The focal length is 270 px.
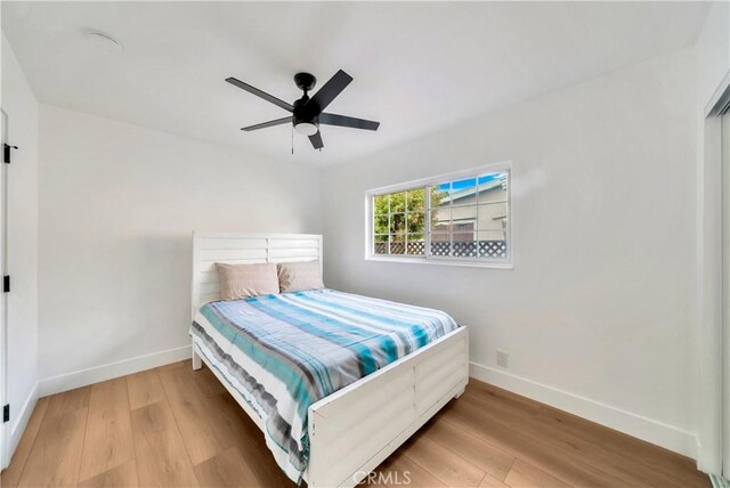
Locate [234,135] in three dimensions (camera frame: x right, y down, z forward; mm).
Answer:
(-1393, -1162, 2930)

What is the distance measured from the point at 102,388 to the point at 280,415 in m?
2.19

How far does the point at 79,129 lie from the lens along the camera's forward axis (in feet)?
7.88

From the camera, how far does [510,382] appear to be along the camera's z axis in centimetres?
230

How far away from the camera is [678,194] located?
1.64 meters

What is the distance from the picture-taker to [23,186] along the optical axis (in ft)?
6.25

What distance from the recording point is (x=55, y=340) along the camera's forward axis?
2.29 meters

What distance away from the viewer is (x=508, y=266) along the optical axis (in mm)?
2344

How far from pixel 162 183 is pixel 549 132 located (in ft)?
11.8

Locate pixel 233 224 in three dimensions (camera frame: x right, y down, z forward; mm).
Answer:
(-1596, -242, 3328)

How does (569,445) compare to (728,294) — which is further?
(569,445)

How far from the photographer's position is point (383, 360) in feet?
5.29

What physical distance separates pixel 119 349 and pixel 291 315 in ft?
5.86

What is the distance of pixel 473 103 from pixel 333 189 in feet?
7.65

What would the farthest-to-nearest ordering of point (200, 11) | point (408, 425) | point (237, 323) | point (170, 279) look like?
point (170, 279) → point (237, 323) → point (408, 425) → point (200, 11)

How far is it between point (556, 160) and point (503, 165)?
39 centimetres

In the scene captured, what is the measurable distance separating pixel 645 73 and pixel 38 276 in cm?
464

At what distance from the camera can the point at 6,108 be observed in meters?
1.60

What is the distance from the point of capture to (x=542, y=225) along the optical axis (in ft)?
7.09

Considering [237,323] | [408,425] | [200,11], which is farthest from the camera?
[237,323]

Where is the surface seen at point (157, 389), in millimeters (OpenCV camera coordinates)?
(-1763, 1239, 2340)

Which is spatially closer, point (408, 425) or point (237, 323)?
point (408, 425)

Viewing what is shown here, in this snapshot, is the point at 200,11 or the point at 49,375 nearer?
the point at 200,11
